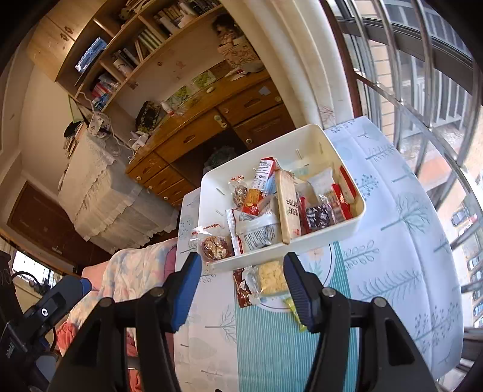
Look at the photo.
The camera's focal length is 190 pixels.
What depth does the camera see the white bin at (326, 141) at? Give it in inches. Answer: 12.9 inches.
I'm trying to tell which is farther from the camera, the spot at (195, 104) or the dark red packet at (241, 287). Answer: The spot at (195, 104).
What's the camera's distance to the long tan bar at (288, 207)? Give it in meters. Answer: 0.275 meters.
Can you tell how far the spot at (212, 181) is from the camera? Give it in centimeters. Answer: 47.7 centimeters.
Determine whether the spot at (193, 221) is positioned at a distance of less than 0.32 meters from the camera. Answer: Nope.
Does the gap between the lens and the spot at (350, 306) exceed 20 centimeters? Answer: Nope.
